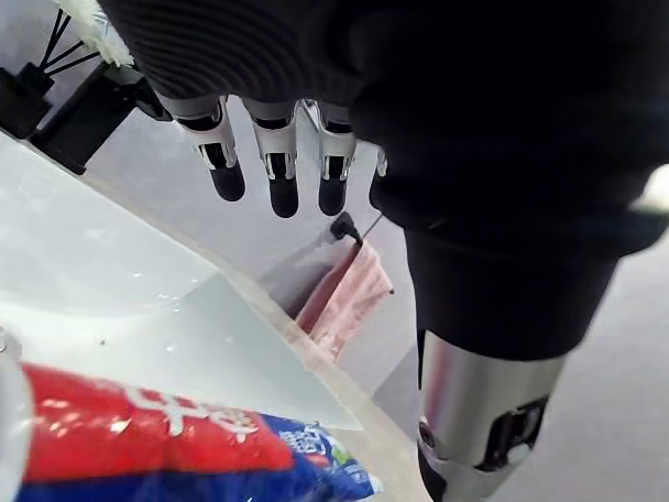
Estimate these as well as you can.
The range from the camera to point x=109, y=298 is 355mm.
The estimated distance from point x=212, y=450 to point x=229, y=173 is 125mm.
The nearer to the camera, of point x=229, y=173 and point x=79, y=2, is point x=229, y=173.
